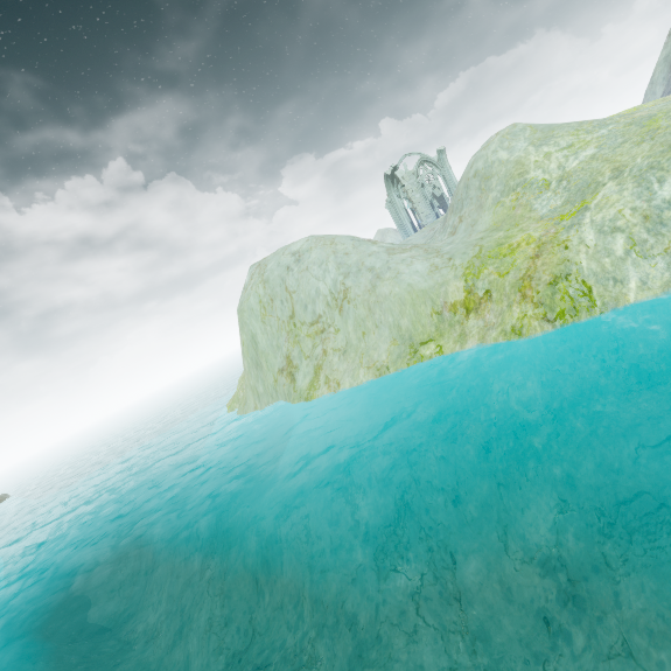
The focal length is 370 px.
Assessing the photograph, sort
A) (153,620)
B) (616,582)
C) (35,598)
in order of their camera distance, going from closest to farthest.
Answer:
(616,582), (153,620), (35,598)

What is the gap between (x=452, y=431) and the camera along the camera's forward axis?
498 inches

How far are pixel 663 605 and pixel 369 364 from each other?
11528 mm

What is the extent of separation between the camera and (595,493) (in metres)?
9.11

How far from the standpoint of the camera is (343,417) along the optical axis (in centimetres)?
1636

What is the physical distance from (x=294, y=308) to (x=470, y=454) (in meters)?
13.2

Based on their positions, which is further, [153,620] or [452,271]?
[153,620]

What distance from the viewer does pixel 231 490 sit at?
64.7 ft

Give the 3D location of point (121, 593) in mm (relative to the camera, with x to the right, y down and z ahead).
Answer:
(-12700, 15363, 23511)

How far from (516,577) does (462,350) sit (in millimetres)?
7185

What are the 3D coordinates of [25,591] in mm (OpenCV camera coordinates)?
(-17943, 14771, 23045)

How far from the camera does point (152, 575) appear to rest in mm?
21495

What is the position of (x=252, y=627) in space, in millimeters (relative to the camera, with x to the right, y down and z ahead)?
(-3119, 11093, 14844)

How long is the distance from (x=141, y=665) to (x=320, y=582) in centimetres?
1086

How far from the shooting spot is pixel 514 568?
988 centimetres

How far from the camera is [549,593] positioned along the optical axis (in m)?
9.09

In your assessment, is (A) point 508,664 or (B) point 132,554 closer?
(A) point 508,664

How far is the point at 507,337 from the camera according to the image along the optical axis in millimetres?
12709

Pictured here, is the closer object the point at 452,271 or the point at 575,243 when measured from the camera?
the point at 575,243

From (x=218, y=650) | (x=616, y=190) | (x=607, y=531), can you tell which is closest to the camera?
(x=607, y=531)

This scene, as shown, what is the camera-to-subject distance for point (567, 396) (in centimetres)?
1064

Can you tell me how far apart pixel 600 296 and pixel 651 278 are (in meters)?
1.31

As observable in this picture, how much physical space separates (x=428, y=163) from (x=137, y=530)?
45.4 m
